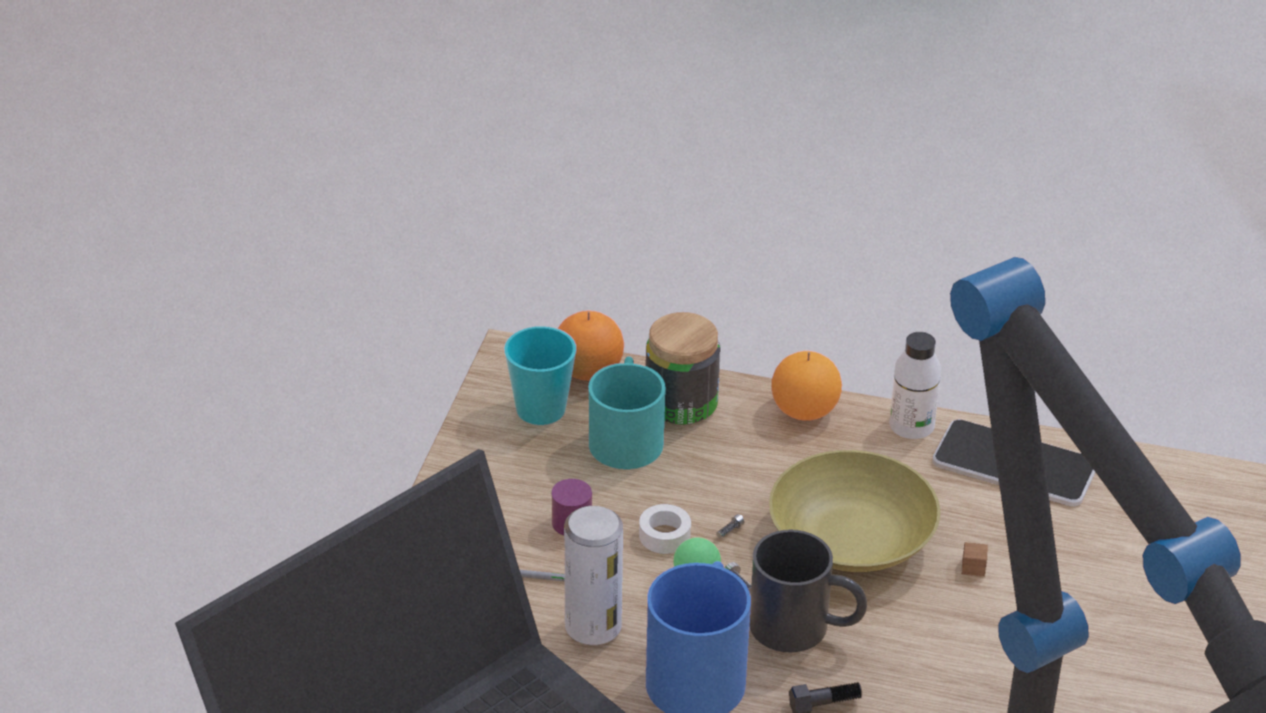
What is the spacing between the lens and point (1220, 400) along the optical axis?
397.5cm

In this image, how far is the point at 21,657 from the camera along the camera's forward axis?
3523 mm

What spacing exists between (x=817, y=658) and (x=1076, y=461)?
15.12 inches

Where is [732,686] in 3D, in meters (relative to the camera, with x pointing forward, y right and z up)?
(2.329, 0.090, -0.296)

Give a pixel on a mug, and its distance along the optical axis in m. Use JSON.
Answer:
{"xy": [626, 415], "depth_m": 2.555}

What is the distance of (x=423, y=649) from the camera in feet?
7.580

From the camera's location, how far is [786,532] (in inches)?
94.71

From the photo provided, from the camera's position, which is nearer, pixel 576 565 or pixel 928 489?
pixel 576 565

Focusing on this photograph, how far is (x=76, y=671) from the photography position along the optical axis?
11.493 ft

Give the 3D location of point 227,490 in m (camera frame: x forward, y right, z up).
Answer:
(3.787, -0.592, -0.196)

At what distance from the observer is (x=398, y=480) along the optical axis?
150.01 inches

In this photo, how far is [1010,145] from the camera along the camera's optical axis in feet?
14.764

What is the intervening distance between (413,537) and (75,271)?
80.73 inches

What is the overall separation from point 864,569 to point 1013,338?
0.454 m

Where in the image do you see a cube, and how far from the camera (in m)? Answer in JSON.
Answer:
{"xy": [974, 559], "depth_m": 2.475}

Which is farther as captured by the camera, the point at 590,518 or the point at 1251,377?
the point at 1251,377

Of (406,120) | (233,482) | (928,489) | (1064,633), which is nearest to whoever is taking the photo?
(1064,633)

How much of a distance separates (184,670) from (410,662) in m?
1.281

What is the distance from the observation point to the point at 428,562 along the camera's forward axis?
7.544 ft
